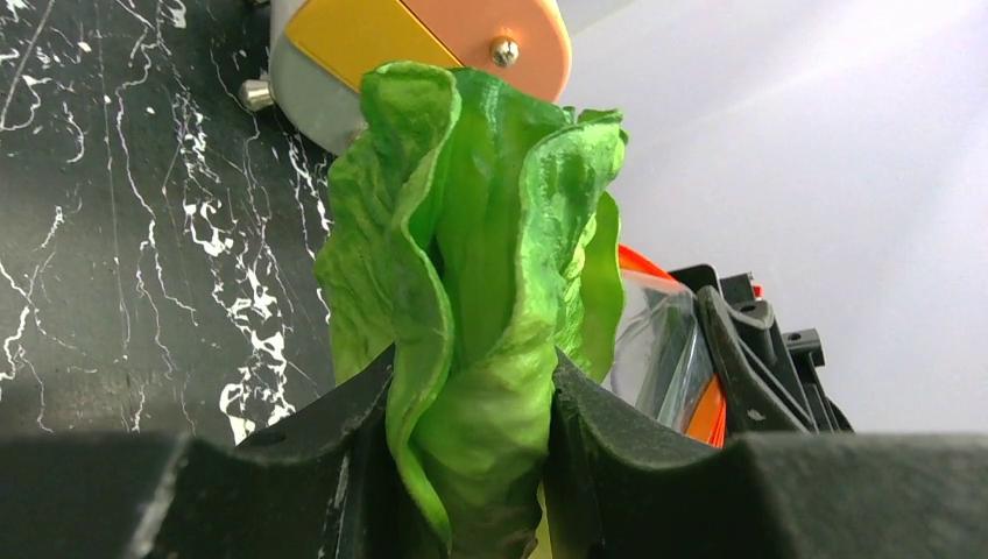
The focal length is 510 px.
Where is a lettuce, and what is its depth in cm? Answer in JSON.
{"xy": [467, 276], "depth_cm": 8.6}
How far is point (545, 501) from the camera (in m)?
0.108
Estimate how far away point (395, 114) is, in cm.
9.2
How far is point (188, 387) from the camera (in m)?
0.311
